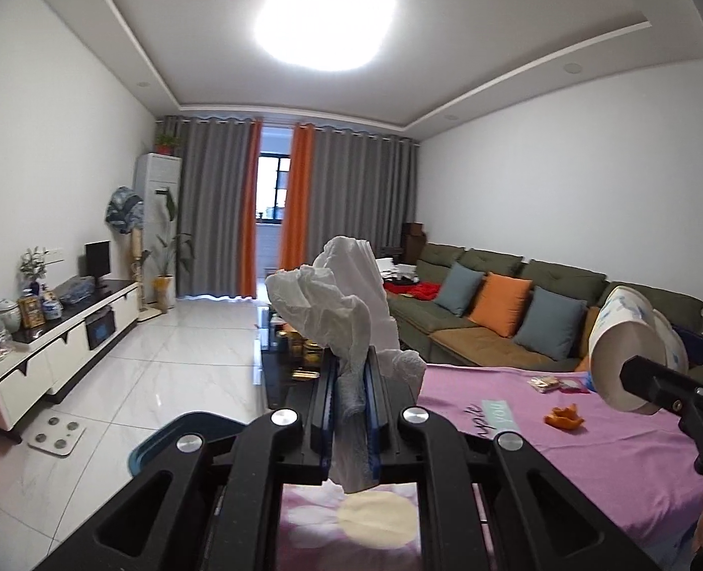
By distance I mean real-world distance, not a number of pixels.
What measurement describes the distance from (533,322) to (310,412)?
2.002 m

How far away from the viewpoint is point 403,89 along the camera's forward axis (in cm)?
265.5

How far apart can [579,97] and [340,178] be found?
3.074m

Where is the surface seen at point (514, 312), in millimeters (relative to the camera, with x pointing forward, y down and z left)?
(1894, 190, -1111)

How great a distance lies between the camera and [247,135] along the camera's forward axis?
3510 mm

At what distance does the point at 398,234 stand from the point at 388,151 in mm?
1205

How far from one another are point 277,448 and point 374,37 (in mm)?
2514

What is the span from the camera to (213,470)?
0.209 ft

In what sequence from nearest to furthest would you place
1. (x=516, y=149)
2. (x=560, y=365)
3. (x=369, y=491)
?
(x=369, y=491) < (x=560, y=365) < (x=516, y=149)

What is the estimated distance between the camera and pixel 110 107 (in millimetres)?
1875

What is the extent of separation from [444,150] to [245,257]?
9.481 ft

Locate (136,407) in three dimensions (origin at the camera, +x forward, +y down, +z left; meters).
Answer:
(1.284, 0.671, 1.164)

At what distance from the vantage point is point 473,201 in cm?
302.8

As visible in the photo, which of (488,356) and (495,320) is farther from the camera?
(495,320)

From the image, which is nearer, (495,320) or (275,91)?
(495,320)

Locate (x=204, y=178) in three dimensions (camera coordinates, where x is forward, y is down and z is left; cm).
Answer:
(346.1, -136.5, 186.6)

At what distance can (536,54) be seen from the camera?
4.932ft

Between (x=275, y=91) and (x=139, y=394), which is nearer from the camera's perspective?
(x=139, y=394)

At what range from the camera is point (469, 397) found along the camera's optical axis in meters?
0.502

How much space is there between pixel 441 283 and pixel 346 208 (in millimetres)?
1771

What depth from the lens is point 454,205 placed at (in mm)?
3378

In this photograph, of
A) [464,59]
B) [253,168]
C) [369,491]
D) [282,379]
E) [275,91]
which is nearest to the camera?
[369,491]

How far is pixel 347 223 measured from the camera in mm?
4104
